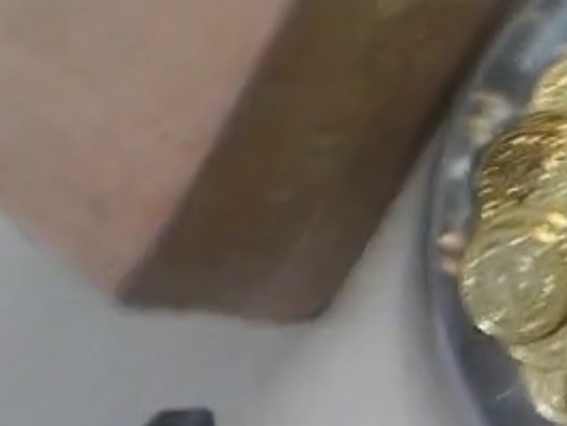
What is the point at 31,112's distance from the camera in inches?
10.66

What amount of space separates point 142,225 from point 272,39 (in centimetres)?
5.3

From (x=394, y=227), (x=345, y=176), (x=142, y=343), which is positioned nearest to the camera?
(x=345, y=176)

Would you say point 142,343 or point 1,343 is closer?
point 142,343

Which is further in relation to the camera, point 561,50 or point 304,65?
point 561,50

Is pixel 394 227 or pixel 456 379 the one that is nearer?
pixel 456 379

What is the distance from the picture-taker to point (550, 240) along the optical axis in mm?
296

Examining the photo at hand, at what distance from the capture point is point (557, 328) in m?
0.298

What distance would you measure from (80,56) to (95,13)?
0.011 meters

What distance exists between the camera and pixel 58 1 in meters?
0.271

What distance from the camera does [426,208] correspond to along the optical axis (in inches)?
12.90

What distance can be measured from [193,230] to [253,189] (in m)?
0.019

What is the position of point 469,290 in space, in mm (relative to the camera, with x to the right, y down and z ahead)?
(55, 23, 306)

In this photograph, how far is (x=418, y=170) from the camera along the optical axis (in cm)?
33.0

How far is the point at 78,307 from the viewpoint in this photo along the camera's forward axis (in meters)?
0.387

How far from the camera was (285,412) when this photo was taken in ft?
1.126

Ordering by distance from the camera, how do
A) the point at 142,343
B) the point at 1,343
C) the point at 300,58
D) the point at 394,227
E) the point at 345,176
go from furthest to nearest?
the point at 1,343 > the point at 142,343 > the point at 394,227 > the point at 345,176 > the point at 300,58

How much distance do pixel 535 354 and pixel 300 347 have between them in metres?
0.080

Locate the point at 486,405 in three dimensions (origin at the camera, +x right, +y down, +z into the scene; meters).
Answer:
(0.059, 0.056, 0.300)

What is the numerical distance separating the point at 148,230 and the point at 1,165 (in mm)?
48

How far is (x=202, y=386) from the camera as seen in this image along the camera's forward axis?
0.360m

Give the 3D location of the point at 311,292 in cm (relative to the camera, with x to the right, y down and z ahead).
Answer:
(0.8, 2.4, 31.9)
